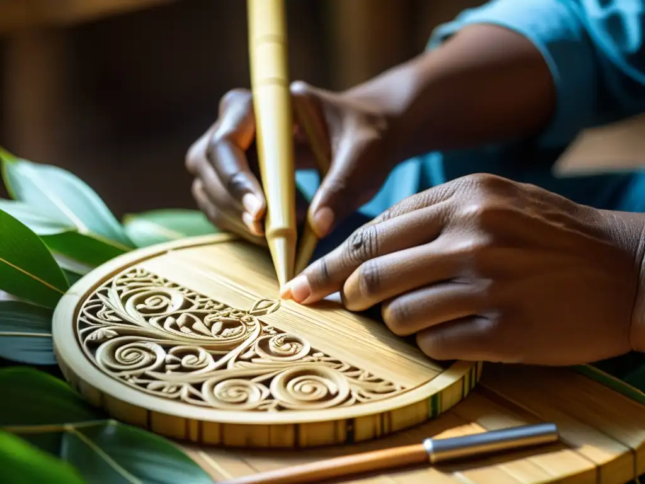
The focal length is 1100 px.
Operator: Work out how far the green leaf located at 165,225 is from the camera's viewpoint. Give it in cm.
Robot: 66.7 centimetres
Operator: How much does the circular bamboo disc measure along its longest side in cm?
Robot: 18.6 centimetres
